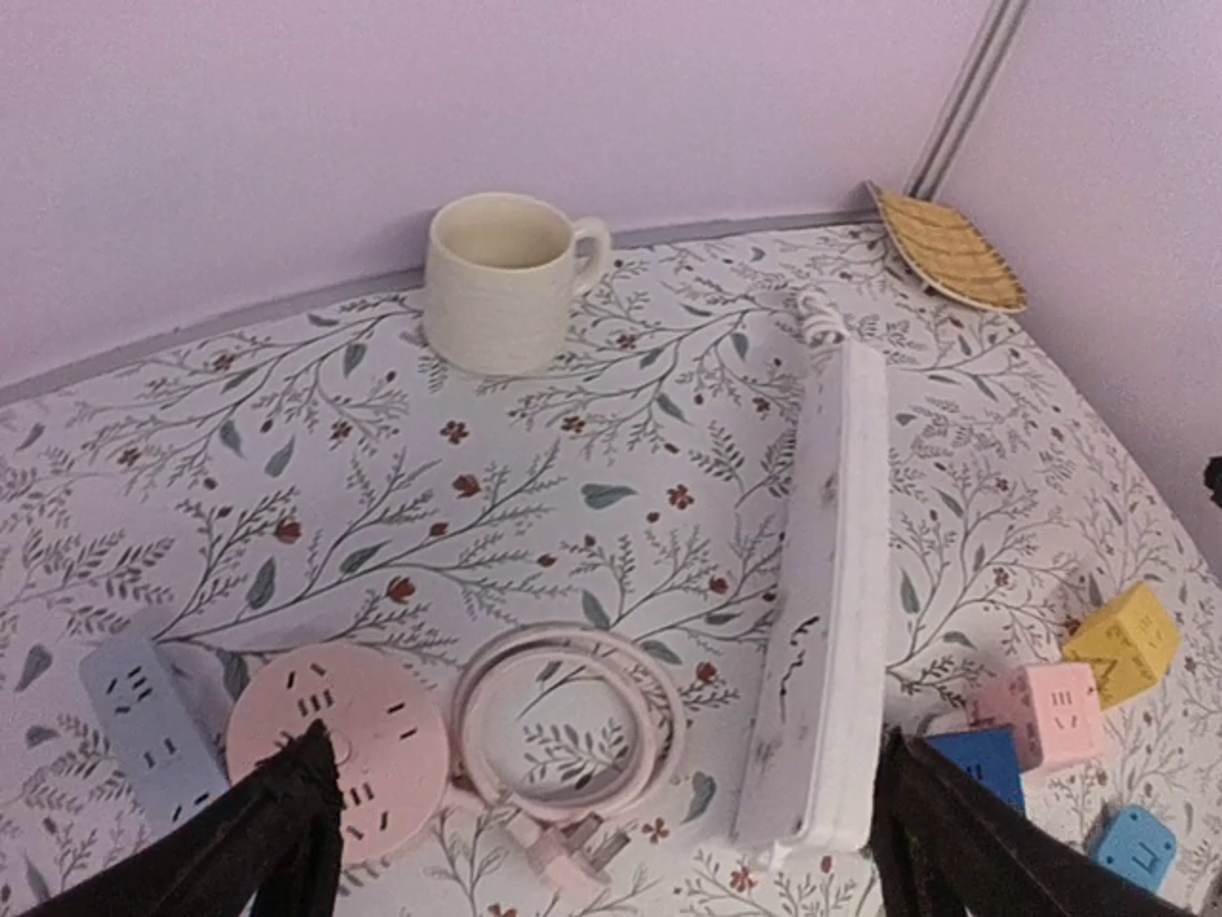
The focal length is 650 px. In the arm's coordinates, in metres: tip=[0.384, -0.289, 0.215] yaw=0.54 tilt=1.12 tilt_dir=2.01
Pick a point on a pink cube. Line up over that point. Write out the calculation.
Pink cube: at (1045, 702)
Going straight down, the gripper lands at: (518, 845)
Offset right in the image ≈ 0.271 m
Offset up in the image ≈ 0.049 m
Image right, in the arm's axes = (cos(yaw), sin(yaw)) = (cos(0.54), sin(0.54)) = (0.858, 0.514)
Image up, in the arm's axes = (-sin(yaw), cos(yaw)) = (-0.514, 0.858)
Move = offset right × image right + offset up × image up = 0.271 × (0.858, 0.514) + 0.049 × (-0.514, 0.858) = (0.207, 0.181) m
Target = tip + move = (0.384, -0.289) + (0.207, 0.181) = (0.591, -0.108) m
Distance to move = √(0.207² + 0.181²) = 0.275 m
Already lined up (within 0.02 m)? 0.275 ≥ 0.02, so no
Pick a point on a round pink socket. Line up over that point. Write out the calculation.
Round pink socket: at (379, 715)
Going straight down, the gripper lands at: (518, 845)
Offset right in the image ≈ -0.064 m
Offset up in the image ≈ 0.050 m
Image right, in the arm's axes = (cos(yaw), sin(yaw)) = (cos(0.54), sin(0.54)) = (0.858, 0.514)
Image up, in the arm's axes = (-sin(yaw), cos(yaw)) = (-0.514, 0.858)
Move = offset right × image right + offset up × image up = -0.064 × (0.858, 0.514) + 0.050 × (-0.514, 0.858) = (-0.081, 0.010) m
Target = tip + move = (0.384, -0.289) + (-0.081, 0.010) = (0.303, -0.279) m
Distance to move = √((-0.081)² + 0.010²) = 0.082 m
Already lined up (within 0.02 m)? 0.082 ≥ 0.02, so no
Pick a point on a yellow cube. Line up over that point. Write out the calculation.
Yellow cube: at (1127, 640)
Going straight down, the gripper lands at: (518, 845)
Offset right in the image ≈ 0.373 m
Offset up in the image ≈ 0.082 m
Image right, in the arm's axes = (cos(yaw), sin(yaw)) = (cos(0.54), sin(0.54)) = (0.858, 0.514)
Image up, in the arm's axes = (-sin(yaw), cos(yaw)) = (-0.514, 0.858)
Move = offset right × image right + offset up × image up = 0.373 × (0.858, 0.514) + 0.082 × (-0.514, 0.858) = (0.278, 0.262) m
Target = tip + move = (0.384, -0.289) + (0.278, 0.262) = (0.662, -0.027) m
Distance to move = √(0.278² + 0.262²) = 0.382 m
Already lined up (within 0.02 m)? 0.382 ≥ 0.02, so no
